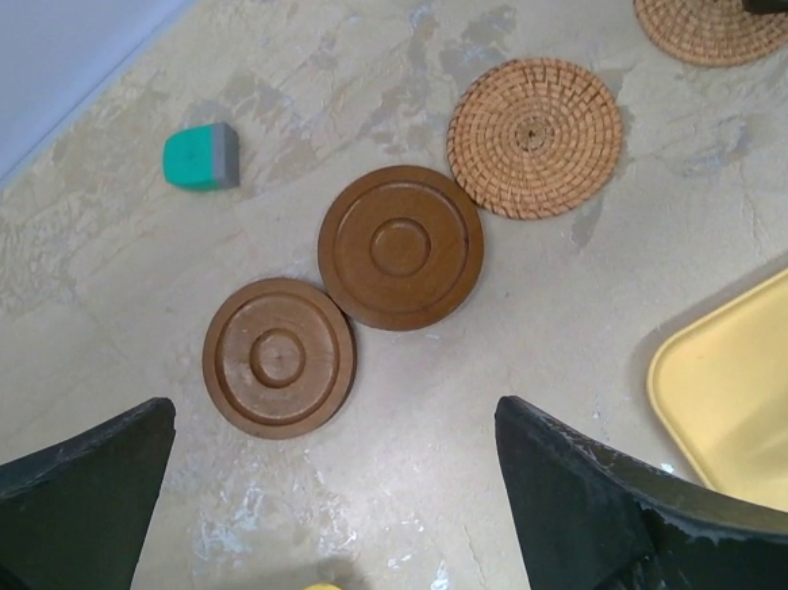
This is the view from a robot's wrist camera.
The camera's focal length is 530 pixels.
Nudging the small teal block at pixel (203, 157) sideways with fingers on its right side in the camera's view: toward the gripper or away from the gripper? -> Away from the gripper
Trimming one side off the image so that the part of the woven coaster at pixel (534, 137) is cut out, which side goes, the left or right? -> Right
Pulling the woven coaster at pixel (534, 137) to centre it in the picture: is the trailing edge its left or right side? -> Right
